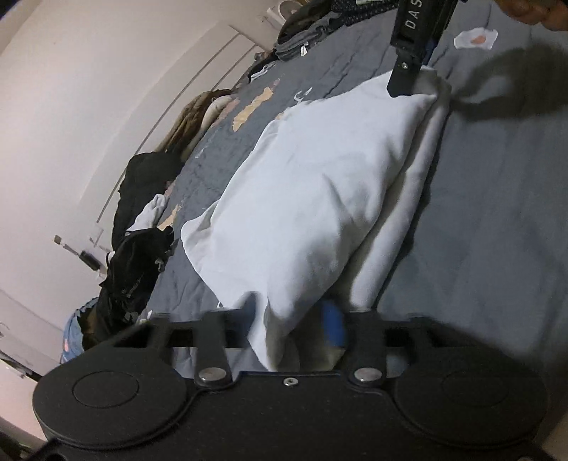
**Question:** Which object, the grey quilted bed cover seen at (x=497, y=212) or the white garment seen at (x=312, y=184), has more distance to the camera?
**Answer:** the white garment

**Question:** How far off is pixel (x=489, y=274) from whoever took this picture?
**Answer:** 10.9 cm

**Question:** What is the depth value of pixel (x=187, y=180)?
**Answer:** 92.9 cm

